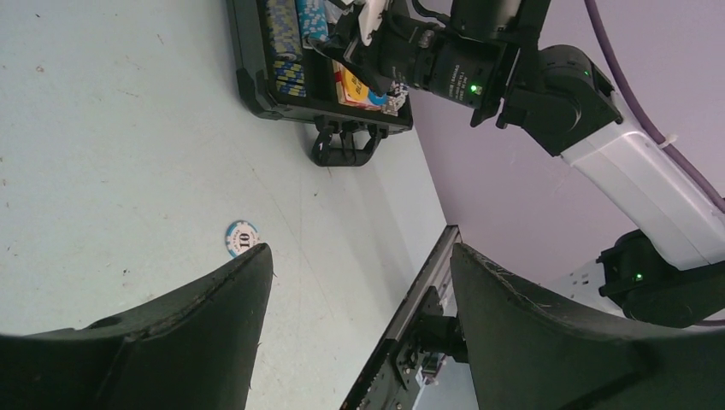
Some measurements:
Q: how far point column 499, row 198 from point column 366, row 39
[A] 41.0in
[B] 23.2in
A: [B] 23.2in
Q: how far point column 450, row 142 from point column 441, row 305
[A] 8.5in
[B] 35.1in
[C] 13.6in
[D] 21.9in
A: [C] 13.6in
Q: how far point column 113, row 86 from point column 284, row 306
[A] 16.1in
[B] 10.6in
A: [B] 10.6in
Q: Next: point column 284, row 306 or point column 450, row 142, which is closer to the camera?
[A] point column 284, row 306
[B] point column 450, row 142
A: [A] point column 284, row 306
